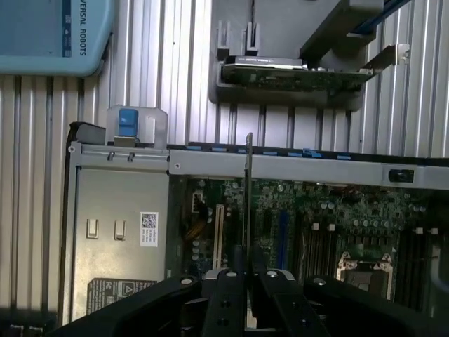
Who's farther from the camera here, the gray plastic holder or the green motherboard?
The green motherboard
